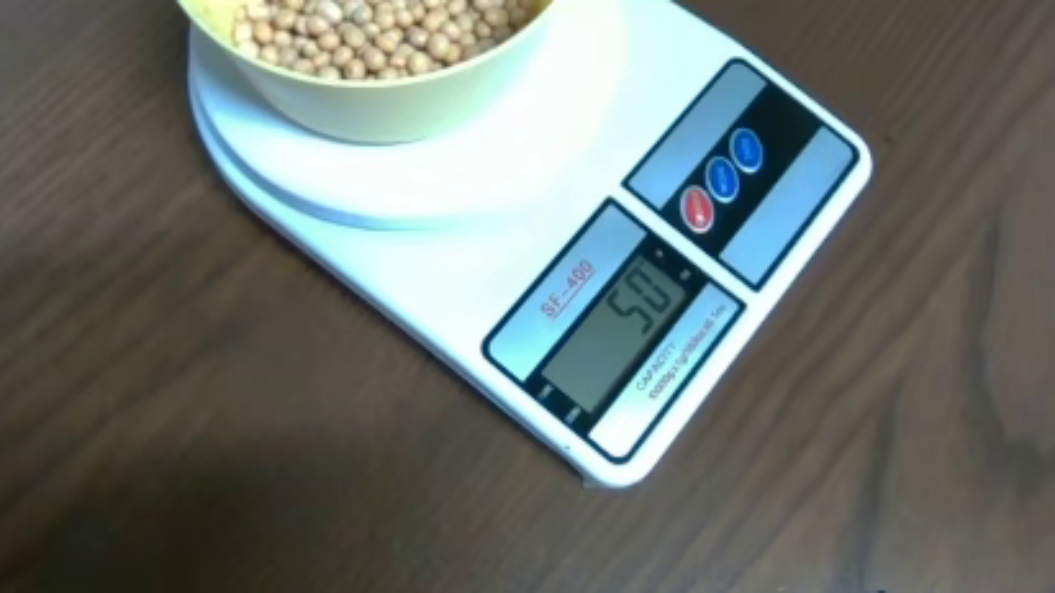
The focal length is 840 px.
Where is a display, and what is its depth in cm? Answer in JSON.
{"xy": [648, 299], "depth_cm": 25.7}
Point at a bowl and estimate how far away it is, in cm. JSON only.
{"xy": [435, 106], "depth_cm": 22.5}
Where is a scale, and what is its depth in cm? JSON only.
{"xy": [583, 237], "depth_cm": 26.0}
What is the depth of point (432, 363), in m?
0.27
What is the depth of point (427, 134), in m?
0.25
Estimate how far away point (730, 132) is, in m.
0.28
